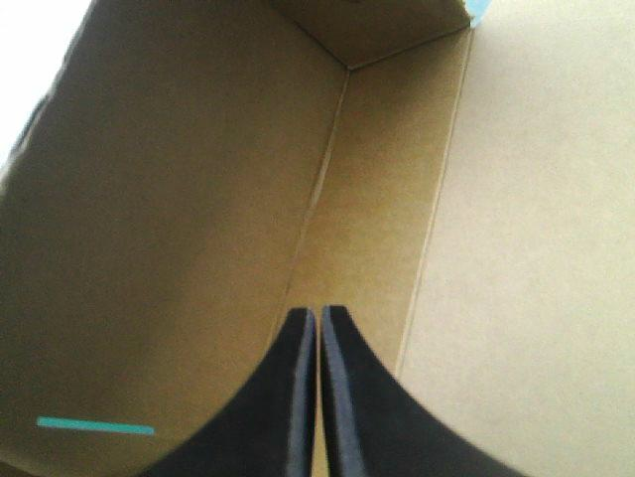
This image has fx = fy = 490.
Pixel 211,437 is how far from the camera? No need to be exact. About 3 inches.
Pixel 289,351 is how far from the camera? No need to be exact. About 4 inches.
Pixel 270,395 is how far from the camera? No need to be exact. About 3 inches.
